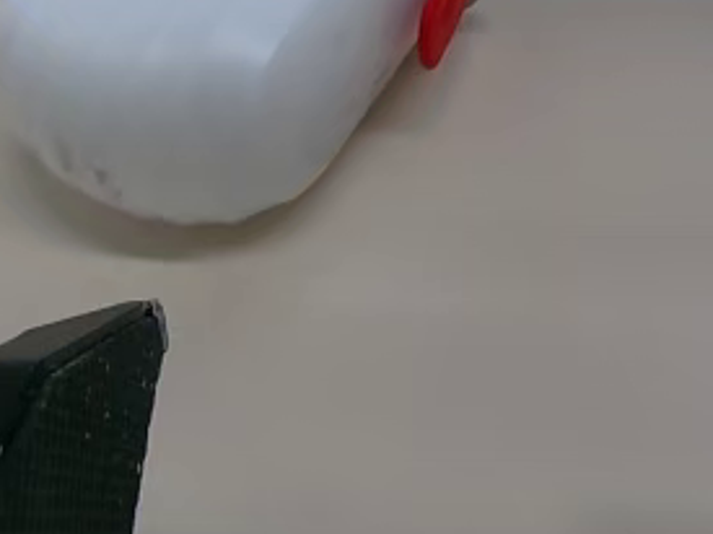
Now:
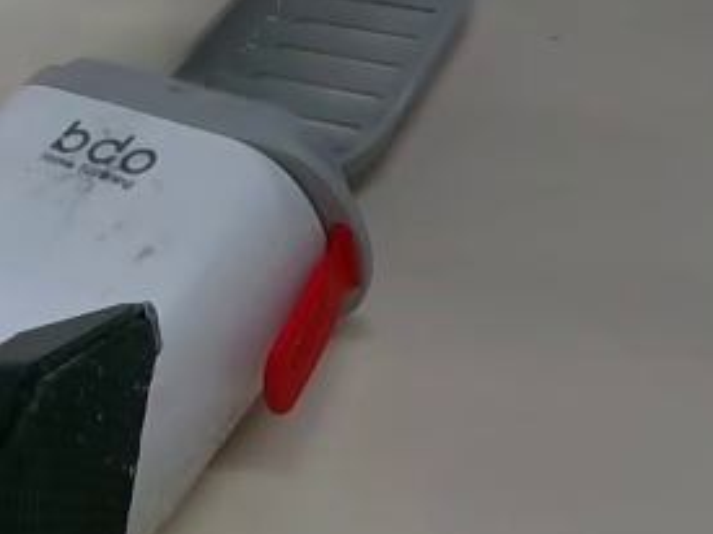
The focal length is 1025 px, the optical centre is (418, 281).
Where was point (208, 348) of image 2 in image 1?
out of view
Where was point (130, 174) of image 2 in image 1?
out of view
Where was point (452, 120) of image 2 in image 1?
out of view
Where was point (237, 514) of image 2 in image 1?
[392, 154]
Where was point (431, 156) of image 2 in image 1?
out of view
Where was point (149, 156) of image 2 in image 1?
out of view
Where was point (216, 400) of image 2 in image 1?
[380, 43]
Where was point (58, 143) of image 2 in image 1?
out of view
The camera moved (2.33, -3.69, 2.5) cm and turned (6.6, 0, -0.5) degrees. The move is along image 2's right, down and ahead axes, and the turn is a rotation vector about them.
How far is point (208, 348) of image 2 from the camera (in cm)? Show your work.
Match in image 1: out of view, so can't triangulate
Depth ≈ 14.4 cm
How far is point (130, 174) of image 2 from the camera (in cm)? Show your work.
Match in image 1: out of view, so can't triangulate
Depth ≈ 15.9 cm
